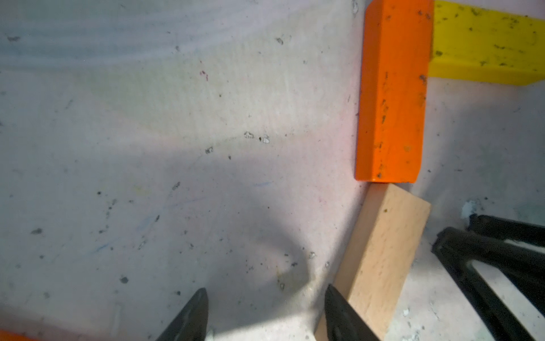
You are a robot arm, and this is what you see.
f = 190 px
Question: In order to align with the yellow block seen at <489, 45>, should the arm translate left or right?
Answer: right

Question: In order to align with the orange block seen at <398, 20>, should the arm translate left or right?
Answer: right

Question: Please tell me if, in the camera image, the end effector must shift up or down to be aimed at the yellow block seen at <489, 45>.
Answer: up

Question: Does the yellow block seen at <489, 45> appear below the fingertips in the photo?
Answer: no

